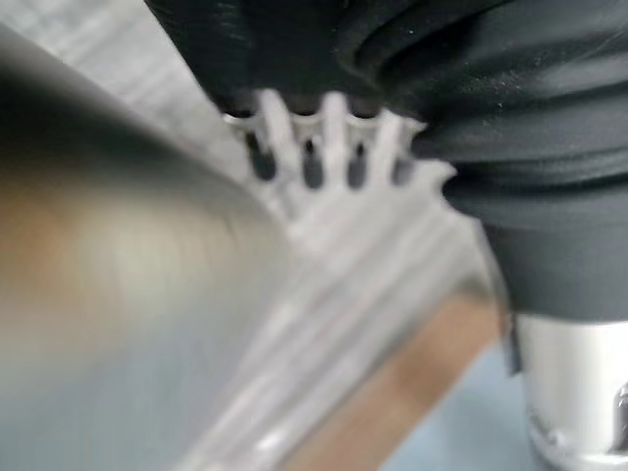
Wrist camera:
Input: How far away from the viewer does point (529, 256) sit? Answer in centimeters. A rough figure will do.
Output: It's about 7 centimeters away.
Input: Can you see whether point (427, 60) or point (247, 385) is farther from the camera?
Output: Point (247, 385) is farther.
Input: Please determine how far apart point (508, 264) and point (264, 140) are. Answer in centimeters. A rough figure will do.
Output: They're about 11 centimeters apart.
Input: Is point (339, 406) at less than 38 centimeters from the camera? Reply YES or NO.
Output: NO
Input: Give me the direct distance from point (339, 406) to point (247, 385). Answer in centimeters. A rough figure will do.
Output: Best guess: 20 centimeters.
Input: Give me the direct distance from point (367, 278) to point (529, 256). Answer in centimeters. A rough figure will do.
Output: The distance is about 58 centimeters.
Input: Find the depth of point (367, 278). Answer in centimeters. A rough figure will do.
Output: Close to 64 centimeters.
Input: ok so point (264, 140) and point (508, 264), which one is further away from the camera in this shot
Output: Point (264, 140), it's more distant.
